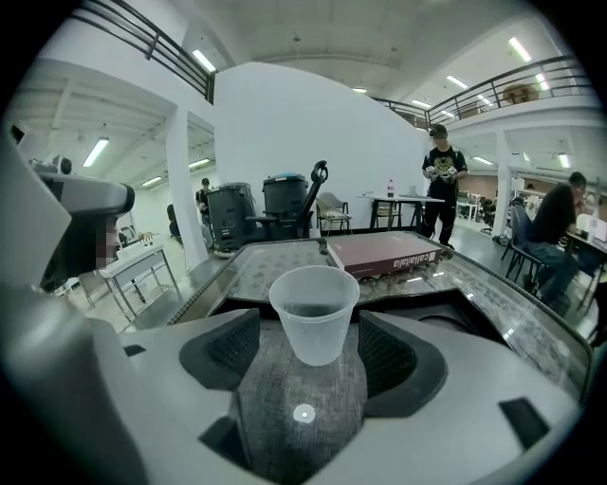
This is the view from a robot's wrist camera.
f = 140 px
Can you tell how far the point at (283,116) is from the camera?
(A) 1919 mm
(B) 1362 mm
(A)
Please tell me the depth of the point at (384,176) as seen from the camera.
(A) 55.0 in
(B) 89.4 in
(B)
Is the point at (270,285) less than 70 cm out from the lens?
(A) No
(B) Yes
(B)
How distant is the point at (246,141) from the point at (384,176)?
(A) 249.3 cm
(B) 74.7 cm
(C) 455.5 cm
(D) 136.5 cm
(A)
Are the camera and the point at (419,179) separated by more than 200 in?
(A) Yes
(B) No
(B)
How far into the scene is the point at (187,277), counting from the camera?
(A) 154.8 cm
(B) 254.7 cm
(A)
